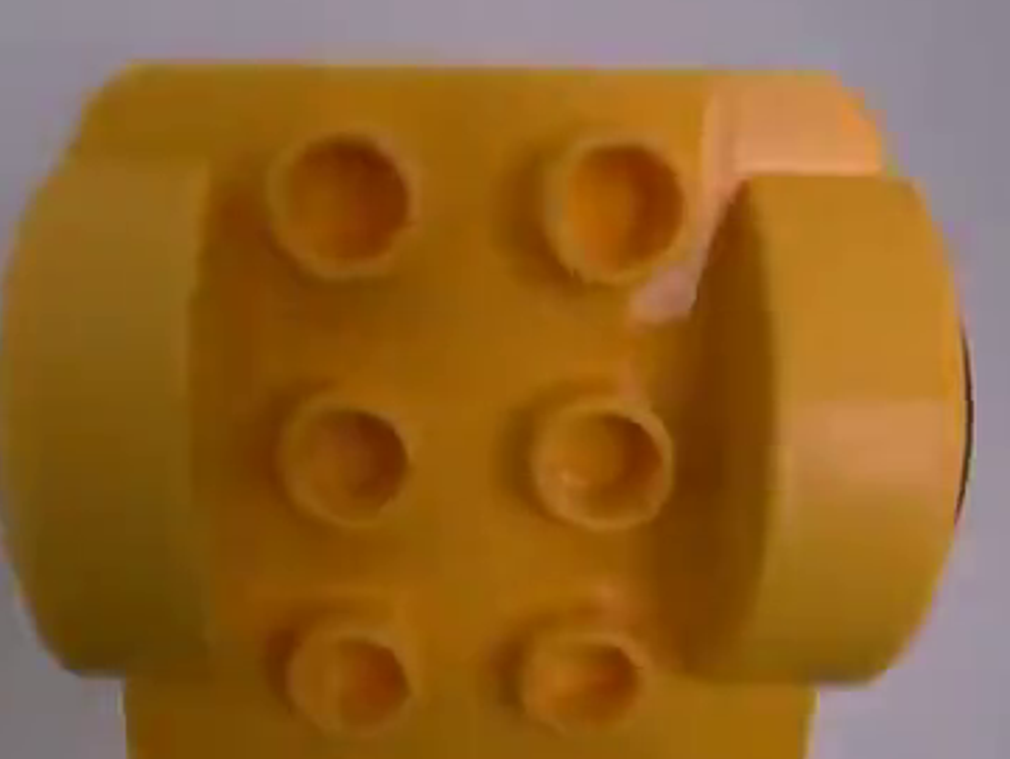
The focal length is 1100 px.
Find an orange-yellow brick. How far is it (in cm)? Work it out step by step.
Location: (474, 432)
Edge pixels: (34, 614), (919, 614)
Size in the image = 919 - 34 = 885 px
Physical size ≈ 5.4 cm
Depth = focal length * physical size / size in the image = 1100 * 5.4 / 885 = 6.7 cm
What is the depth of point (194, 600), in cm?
6.6
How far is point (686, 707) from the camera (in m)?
0.075
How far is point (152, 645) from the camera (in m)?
0.068
